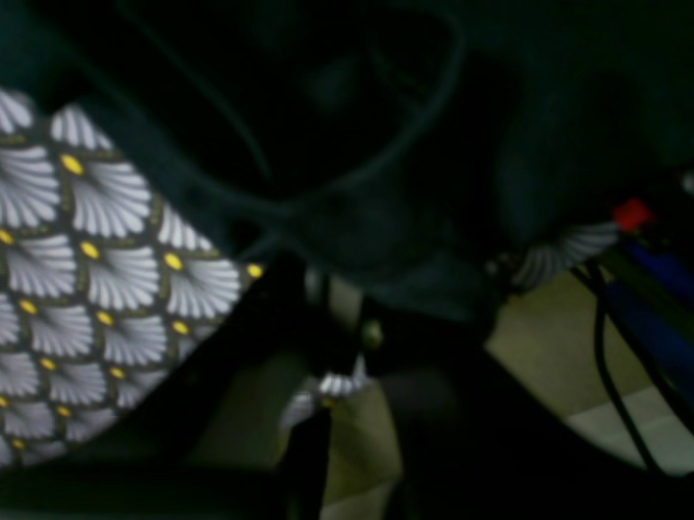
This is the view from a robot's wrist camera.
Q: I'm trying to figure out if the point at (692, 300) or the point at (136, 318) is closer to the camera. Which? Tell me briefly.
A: That's the point at (136, 318).
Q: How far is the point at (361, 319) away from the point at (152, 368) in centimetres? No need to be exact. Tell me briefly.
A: That's roughly 10 centimetres.
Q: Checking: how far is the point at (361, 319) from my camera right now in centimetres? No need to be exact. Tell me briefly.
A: 10 centimetres.
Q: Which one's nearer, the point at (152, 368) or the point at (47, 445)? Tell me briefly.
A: The point at (152, 368) is nearer.
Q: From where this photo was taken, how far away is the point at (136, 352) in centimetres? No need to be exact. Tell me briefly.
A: Around 14 centimetres.
